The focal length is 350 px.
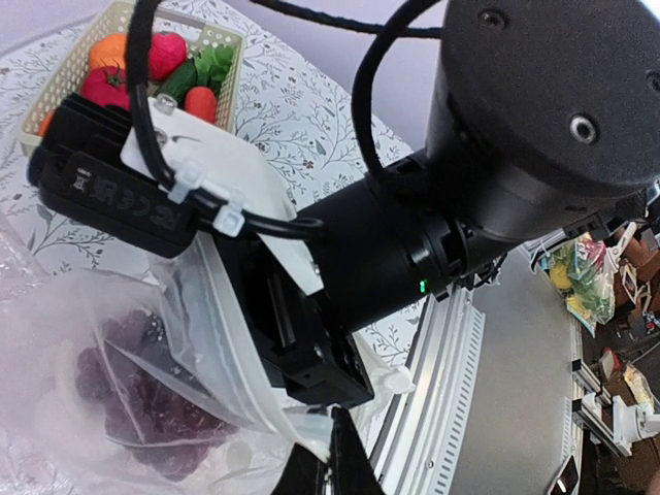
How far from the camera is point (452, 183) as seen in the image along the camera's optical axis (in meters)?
0.087

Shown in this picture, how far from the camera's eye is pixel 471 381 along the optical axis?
46.9 centimetres

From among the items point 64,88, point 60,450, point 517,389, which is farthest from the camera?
point 517,389

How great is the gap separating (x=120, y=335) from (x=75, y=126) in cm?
23.9

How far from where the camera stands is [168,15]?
387 millimetres

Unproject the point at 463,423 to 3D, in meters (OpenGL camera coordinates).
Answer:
(0.191, -0.252, -0.422)

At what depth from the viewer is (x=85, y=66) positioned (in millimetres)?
326

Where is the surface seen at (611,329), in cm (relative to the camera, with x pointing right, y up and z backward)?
(330.7, -100.8, -308.4)

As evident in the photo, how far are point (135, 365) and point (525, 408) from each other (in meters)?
0.603

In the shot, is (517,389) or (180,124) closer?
(180,124)

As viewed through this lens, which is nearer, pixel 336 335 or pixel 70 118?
pixel 70 118

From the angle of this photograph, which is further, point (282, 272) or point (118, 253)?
point (118, 253)

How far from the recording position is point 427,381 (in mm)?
425

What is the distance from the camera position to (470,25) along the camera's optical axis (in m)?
0.053

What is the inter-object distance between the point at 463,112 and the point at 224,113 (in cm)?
37.2

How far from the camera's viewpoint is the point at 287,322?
0.110 metres

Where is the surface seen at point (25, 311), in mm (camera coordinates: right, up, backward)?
(-256, -59, -219)

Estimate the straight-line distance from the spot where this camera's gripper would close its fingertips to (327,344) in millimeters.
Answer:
26

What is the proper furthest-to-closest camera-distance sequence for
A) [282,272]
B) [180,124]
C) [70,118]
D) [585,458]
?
[585,458]
[282,272]
[180,124]
[70,118]

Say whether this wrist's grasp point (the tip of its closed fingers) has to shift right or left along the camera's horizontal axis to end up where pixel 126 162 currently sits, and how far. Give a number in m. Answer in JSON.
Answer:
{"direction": "left", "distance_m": 0.047}

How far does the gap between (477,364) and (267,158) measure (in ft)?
1.447

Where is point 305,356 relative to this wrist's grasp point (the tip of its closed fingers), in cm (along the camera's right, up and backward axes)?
(-0.7, 1.7, -0.9)

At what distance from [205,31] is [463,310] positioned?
58.2 centimetres

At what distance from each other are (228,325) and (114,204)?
51 mm

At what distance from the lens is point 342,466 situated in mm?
64

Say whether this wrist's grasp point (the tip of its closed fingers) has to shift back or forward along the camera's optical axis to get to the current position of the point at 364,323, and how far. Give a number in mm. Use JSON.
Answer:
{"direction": "forward", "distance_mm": 38}

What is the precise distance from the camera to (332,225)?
0.125m
